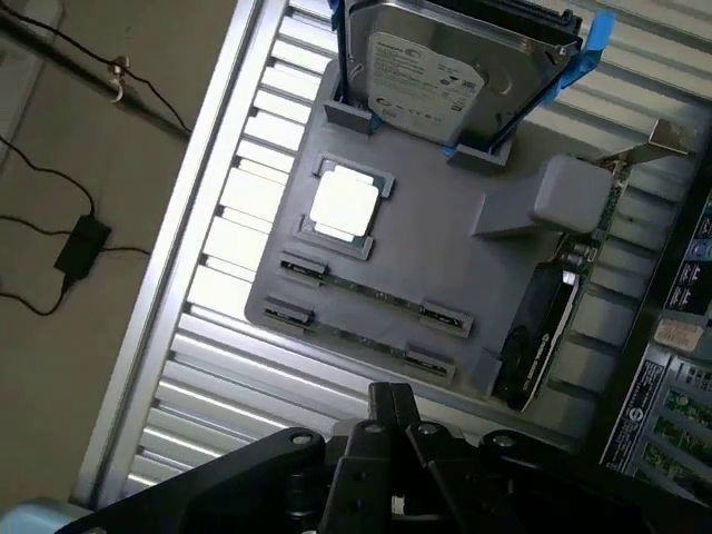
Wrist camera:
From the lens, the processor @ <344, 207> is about 31.1cm away.
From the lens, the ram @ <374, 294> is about 32.4cm away.
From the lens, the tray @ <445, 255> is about 32.3cm away.
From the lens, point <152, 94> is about 123.3cm away.
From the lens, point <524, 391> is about 25.6cm away.
